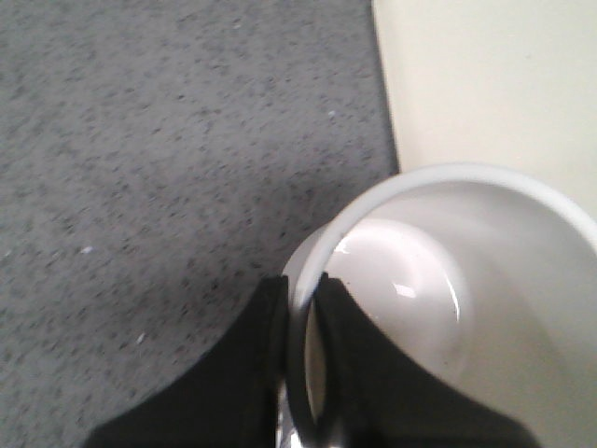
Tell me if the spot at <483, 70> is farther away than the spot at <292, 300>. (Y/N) Y.
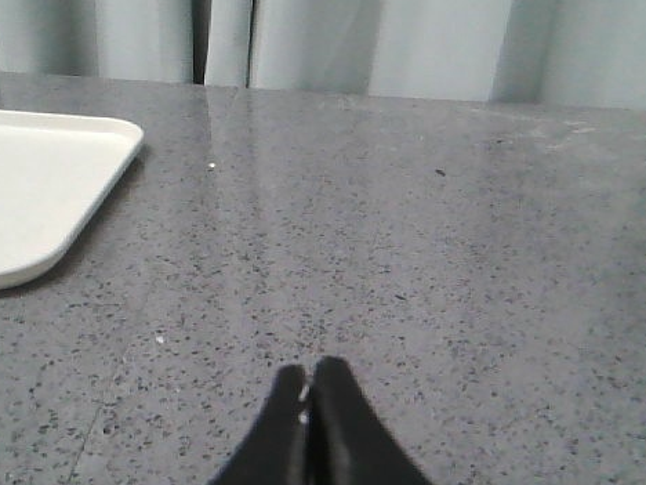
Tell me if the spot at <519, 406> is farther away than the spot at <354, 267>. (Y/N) N.
